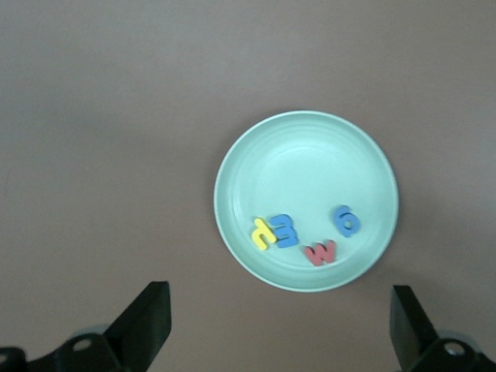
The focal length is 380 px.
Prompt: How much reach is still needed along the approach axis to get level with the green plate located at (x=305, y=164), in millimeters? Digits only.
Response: 267

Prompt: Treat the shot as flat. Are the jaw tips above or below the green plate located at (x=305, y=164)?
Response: below

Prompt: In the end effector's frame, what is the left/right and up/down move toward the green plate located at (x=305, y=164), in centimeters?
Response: right by 1.0, up by 3.6

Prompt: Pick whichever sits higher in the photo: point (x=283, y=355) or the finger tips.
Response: the finger tips

